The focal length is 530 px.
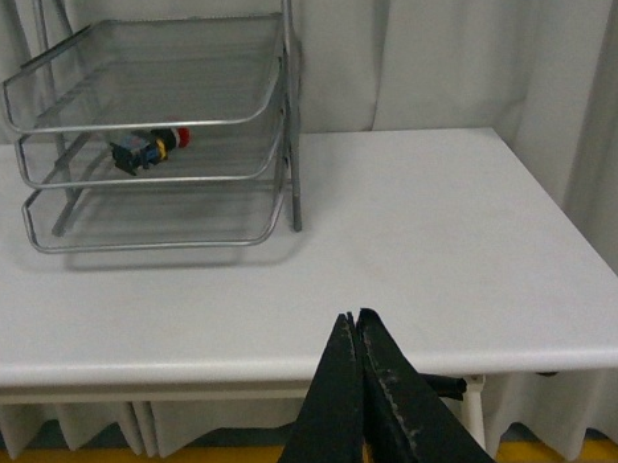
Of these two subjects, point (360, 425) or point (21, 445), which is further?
point (21, 445)

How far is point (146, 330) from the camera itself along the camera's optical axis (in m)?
0.470

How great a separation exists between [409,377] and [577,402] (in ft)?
3.717

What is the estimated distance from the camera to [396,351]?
8.7cm

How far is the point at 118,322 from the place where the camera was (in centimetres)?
47.8

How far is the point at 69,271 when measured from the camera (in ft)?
1.766

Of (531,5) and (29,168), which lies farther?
(531,5)

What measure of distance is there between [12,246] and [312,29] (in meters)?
0.457

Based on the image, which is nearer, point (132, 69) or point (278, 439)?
point (278, 439)

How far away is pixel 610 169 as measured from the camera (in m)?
0.791

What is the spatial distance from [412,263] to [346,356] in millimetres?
468

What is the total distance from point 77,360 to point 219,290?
0.139 metres

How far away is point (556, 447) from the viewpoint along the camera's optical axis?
3.696 ft

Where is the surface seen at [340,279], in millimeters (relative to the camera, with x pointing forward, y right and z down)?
(523, 31, 47)

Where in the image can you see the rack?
(159, 107)

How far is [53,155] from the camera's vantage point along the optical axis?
0.575 meters

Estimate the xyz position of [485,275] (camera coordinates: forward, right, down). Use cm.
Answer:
(52.5, 17.2, 4.3)

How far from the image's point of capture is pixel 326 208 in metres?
0.628
